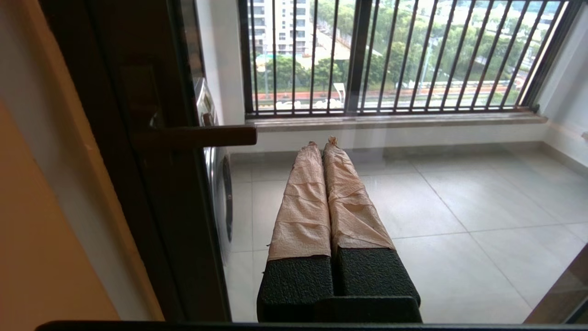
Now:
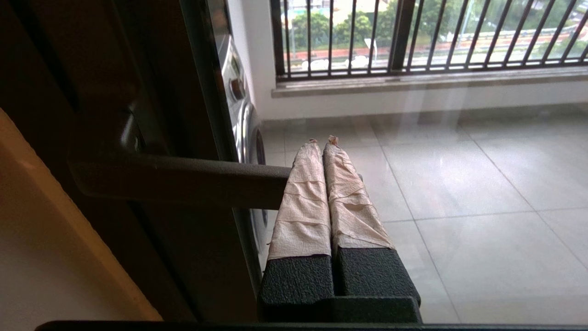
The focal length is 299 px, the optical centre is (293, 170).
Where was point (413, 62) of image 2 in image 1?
[366, 105]
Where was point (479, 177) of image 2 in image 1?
[423, 204]
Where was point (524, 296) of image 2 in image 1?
[456, 304]
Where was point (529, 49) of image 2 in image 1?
[460, 98]
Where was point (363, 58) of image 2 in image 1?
[323, 100]
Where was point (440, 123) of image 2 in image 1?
[389, 158]
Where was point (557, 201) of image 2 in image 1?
[486, 224]
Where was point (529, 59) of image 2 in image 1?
[461, 105]
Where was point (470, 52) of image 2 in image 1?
[413, 98]
